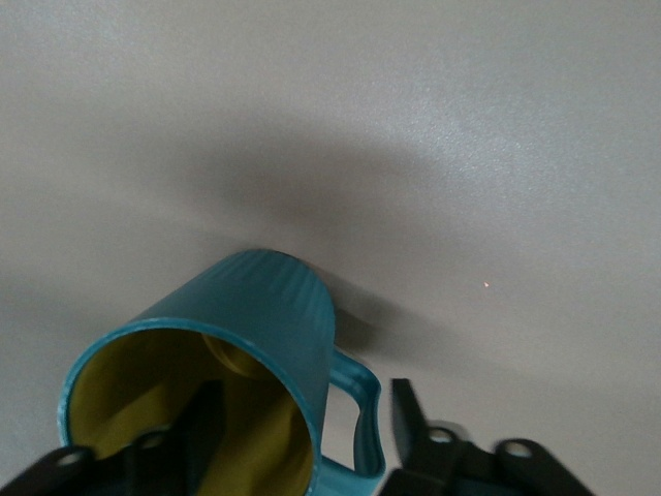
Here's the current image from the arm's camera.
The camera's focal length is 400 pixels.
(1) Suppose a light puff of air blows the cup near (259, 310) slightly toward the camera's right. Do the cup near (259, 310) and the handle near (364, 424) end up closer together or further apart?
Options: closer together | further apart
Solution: closer together
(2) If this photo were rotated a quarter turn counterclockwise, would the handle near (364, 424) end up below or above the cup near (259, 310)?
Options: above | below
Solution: above
